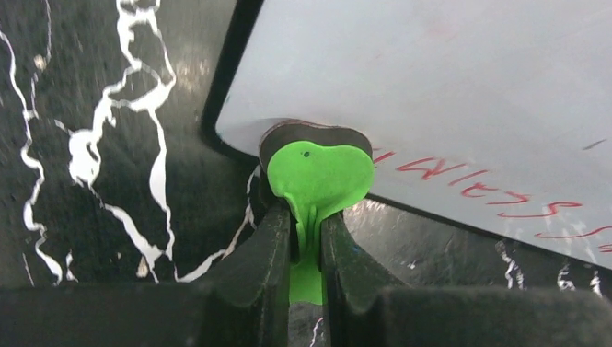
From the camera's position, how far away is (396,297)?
35mm

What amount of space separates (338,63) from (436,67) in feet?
0.08

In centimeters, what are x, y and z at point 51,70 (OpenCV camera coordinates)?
(-9.5, -3.9, 14.8)

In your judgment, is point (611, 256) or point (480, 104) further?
point (611, 256)

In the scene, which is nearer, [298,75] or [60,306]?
[60,306]

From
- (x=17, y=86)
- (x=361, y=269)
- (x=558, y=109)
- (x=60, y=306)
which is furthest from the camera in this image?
(x=17, y=86)

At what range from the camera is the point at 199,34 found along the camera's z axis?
0.16 meters

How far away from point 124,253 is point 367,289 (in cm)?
12.2

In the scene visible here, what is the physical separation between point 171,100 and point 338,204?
0.08m

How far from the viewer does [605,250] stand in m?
0.19

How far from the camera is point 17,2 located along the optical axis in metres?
0.14

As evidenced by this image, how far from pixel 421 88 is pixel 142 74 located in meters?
0.11

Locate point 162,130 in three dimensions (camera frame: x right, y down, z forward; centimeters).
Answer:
(-5.8, -1.8, 16.1)

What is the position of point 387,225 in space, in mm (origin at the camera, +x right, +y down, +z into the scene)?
(40, 25, 194)

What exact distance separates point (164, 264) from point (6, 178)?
6.6cm

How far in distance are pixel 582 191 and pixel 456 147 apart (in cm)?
5.7

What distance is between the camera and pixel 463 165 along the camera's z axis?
14.2 cm

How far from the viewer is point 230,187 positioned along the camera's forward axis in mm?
171

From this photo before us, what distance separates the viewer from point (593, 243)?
188mm

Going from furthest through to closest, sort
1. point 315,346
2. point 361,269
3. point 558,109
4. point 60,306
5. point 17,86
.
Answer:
point 315,346 → point 17,86 → point 558,109 → point 361,269 → point 60,306

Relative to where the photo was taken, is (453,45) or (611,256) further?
(611,256)

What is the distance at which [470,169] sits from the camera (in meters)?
0.14

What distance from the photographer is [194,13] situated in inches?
6.33
